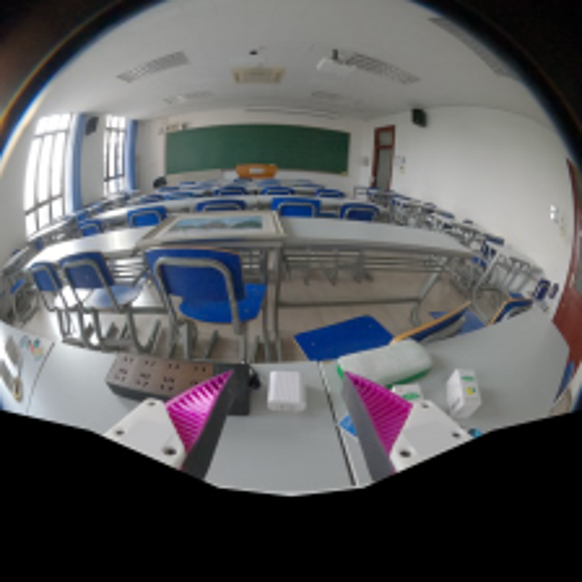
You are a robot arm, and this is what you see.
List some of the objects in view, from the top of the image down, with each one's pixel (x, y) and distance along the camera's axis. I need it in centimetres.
brown door: [383, 136], 495.1 cm
green chalkboard: [224, 146], 540.9 cm
wooden podium: [245, 170], 475.0 cm
blue chair: [209, 206], 149.4 cm
blue chair: [284, 206], 163.7 cm
blue chair: [151, 214], 151.6 cm
blue chair: [198, 284], 74.8 cm
blue chair: [359, 333], 91.2 cm
small white box: [287, 391], 27.4 cm
small white box: [463, 393], 23.3 cm
small white box: [411, 393], 24.6 cm

